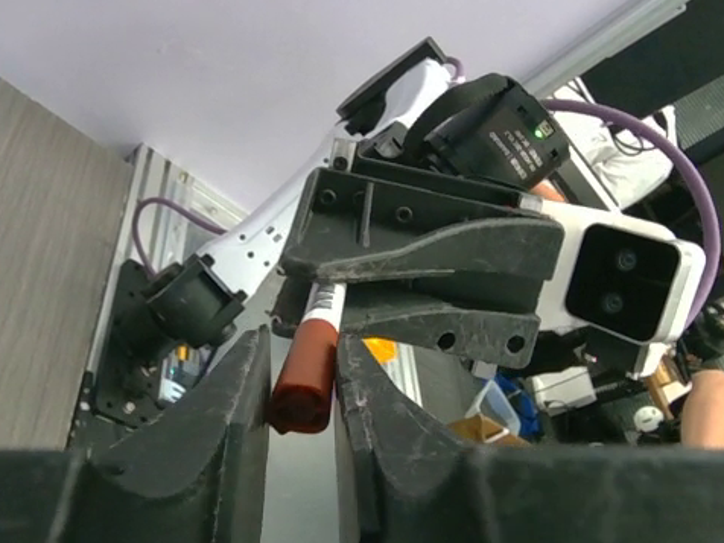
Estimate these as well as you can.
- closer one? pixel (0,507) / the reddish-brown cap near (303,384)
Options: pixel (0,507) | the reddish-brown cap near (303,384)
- pixel (0,507)
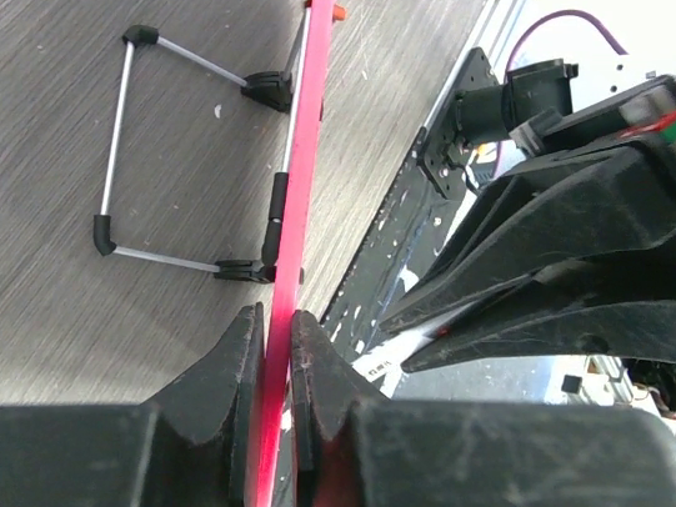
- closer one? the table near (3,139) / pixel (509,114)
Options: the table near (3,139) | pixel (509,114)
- the table near (3,139)
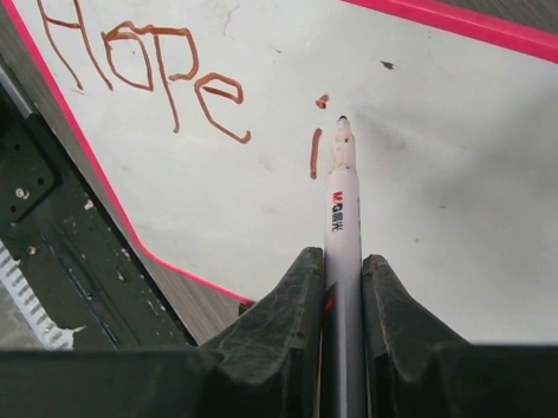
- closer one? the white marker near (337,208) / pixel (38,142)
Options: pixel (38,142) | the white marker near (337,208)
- the white marker near (337,208)
